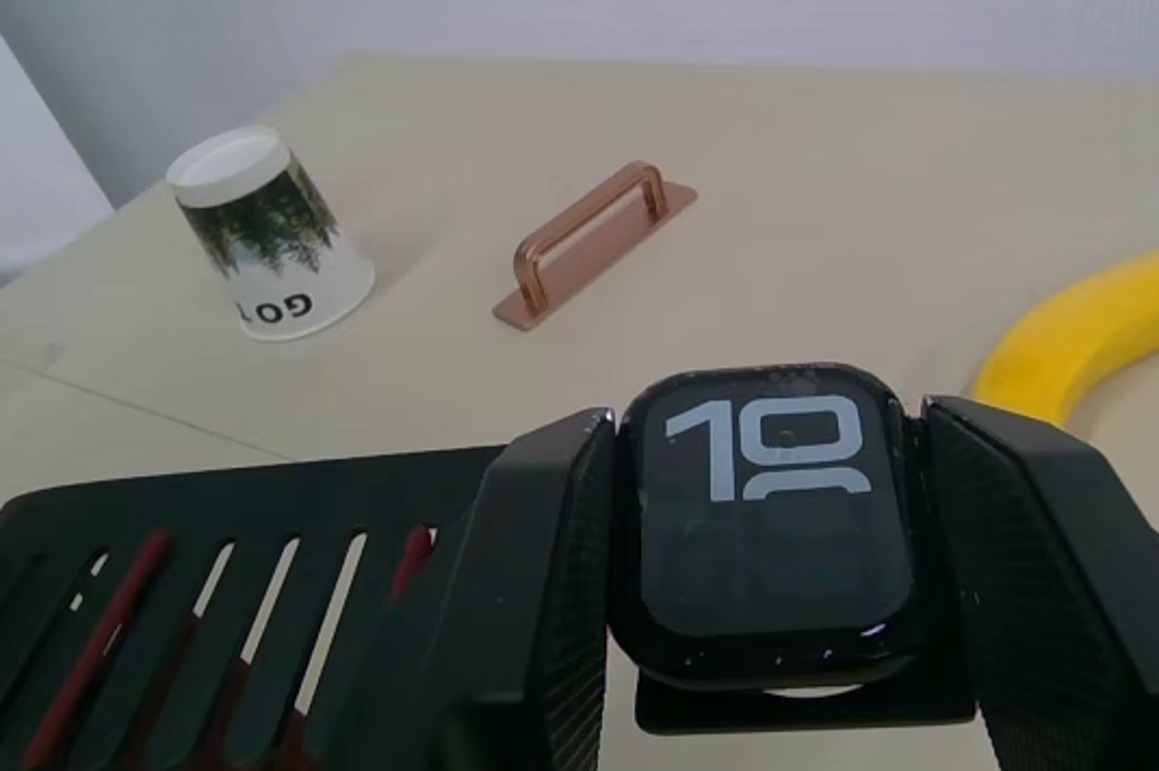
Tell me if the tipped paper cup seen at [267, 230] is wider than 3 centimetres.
Yes.
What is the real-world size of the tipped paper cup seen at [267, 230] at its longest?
About 11.4 centimetres.
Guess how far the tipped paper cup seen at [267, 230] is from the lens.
About 42.8 centimetres.
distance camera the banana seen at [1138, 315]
About 32.0 centimetres.
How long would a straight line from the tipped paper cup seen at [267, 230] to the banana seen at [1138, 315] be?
About 39.6 centimetres.
